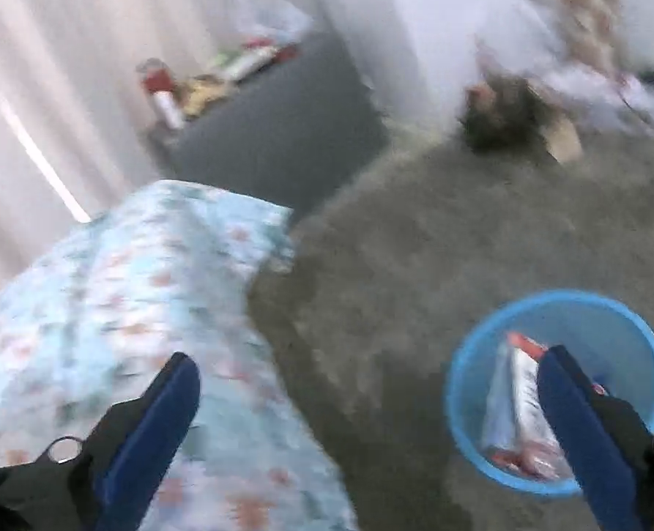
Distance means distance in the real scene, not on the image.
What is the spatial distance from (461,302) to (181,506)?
70.9cm

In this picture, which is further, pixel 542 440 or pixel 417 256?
pixel 417 256

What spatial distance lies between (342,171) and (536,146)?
544 millimetres

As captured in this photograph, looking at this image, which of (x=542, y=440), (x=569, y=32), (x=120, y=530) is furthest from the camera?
(x=569, y=32)

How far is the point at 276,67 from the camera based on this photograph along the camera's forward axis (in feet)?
3.43

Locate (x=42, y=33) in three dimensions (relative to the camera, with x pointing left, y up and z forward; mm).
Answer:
(777, 593, 906)

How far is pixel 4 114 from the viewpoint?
0.92 metres

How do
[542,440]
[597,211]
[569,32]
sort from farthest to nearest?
[569,32]
[597,211]
[542,440]

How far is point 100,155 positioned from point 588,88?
1.32 metres

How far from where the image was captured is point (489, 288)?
82.6 cm

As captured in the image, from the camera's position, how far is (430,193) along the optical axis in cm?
110.4

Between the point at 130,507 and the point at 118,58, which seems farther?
the point at 118,58

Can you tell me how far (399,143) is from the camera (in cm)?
134.1

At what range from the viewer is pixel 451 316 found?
0.82m

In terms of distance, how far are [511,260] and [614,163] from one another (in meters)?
0.38

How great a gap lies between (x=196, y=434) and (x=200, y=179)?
87.8 cm

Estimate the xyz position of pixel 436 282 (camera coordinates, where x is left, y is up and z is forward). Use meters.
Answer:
(-0.221, -0.035, 0.895)

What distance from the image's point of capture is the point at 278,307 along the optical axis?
1048mm

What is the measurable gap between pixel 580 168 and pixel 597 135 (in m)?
0.15

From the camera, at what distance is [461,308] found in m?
0.82

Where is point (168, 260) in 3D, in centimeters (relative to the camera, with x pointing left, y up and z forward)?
(15.1, 0.3, 41.0)

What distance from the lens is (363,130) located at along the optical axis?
1.26 metres

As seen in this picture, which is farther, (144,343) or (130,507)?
(144,343)
